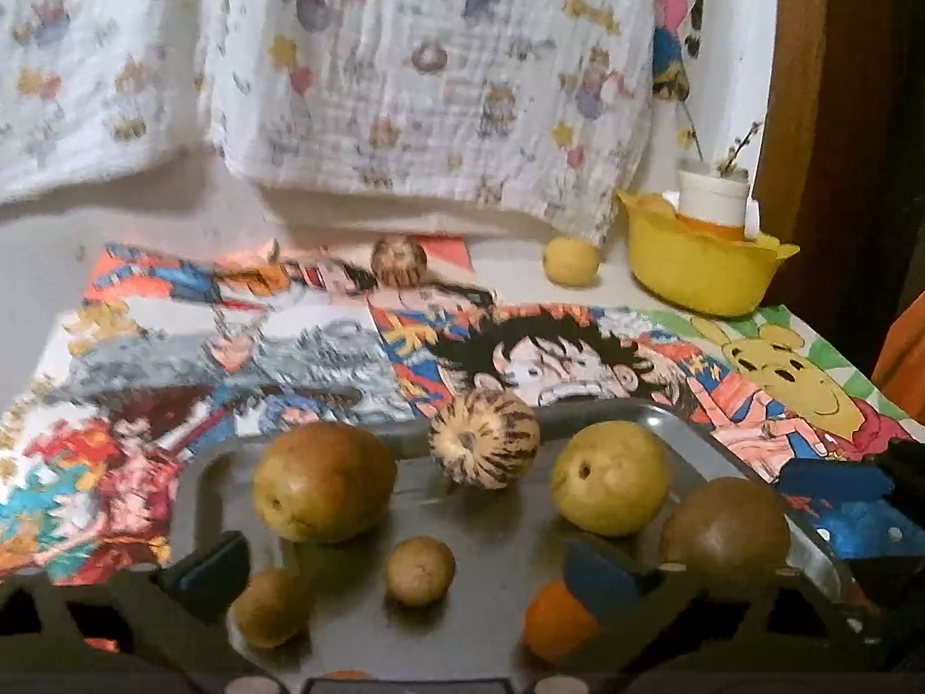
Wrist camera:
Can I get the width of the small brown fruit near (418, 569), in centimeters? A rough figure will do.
Something like 3 cm.
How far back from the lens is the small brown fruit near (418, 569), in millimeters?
I'd estimate 188 mm.
